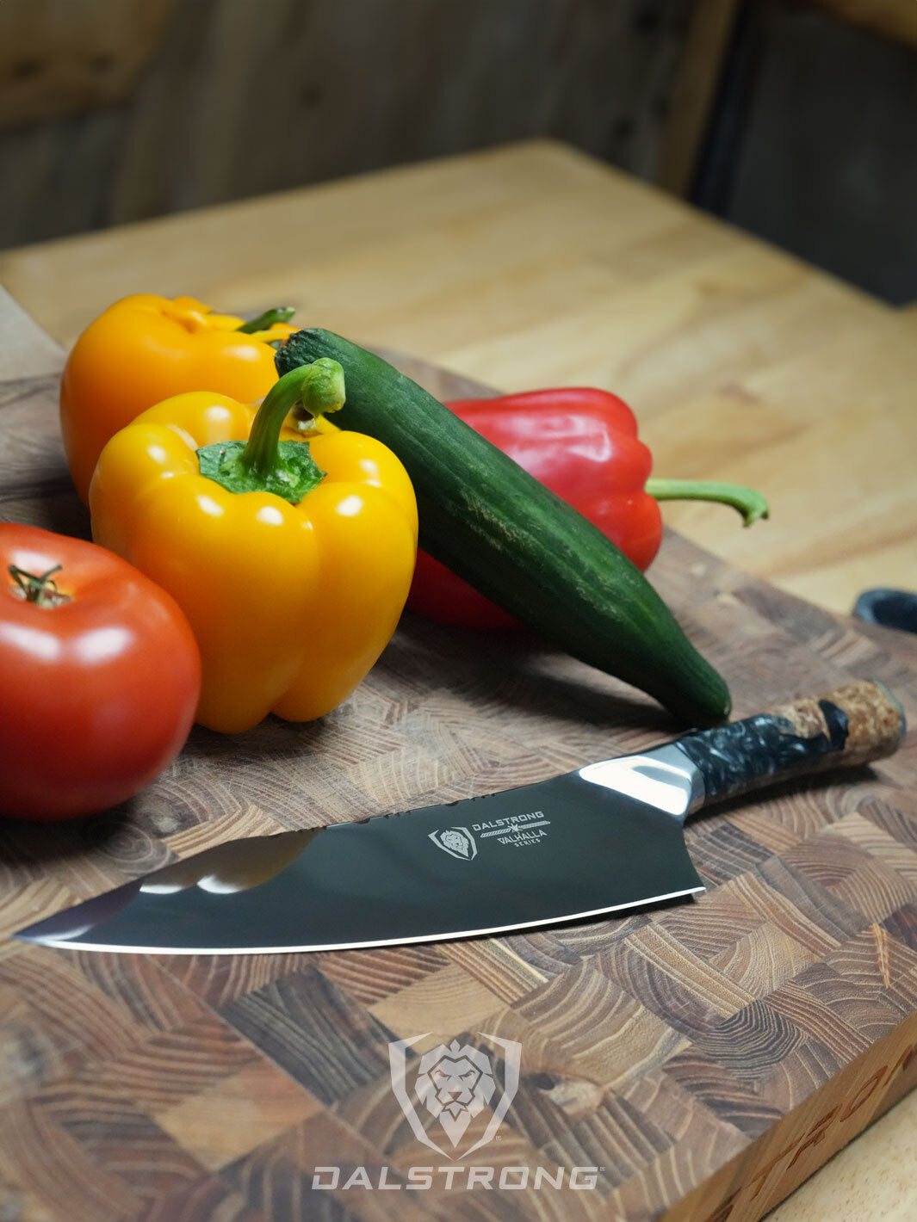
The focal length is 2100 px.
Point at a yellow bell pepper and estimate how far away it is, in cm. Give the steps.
Pixel: (265, 540)
Edges: (188, 393), (346, 694)
Apparent span = sqrt((346 - 188)^2 + (694 - 393)^2) = 340 px
Actual span: about 11.2 cm
Depth = focal length * actual span / apparent span = 2100 * 11.2 / 340 = 69.2 cm
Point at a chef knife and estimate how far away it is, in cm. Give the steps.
Pixel: (480, 847)
Edges: (28, 939), (896, 743)
Apparent span = sqrt((896 - 28)^2 + (939 - 743)^2) = 890 px
Actual span: about 28.6 cm
Depth = focal length * actual span / apparent span = 2100 * 28.6 / 890 = 67.5 cm
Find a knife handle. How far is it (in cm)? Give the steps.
Pixel: (797, 739)
Edges: (697, 767), (902, 710)
Apparent span = sqrt((902 - 697)^2 + (767 - 710)^2) = 213 px
Actual span: about 7.6 cm
Depth = focal length * actual span / apparent span = 2100 * 7.6 / 213 = 74.9 cm
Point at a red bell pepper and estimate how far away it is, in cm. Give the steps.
Pixel: (576, 474)
Edges: (417, 555), (750, 489)
Apparent span = sqrt((750 - 417)^2 + (555 - 489)^2) = 339 px
Actual span: about 13.2 cm
Depth = focal length * actual span / apparent span = 2100 * 13.2 / 339 = 81.8 cm
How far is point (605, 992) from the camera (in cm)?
65.2
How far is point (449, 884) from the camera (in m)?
0.665
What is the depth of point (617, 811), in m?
0.711
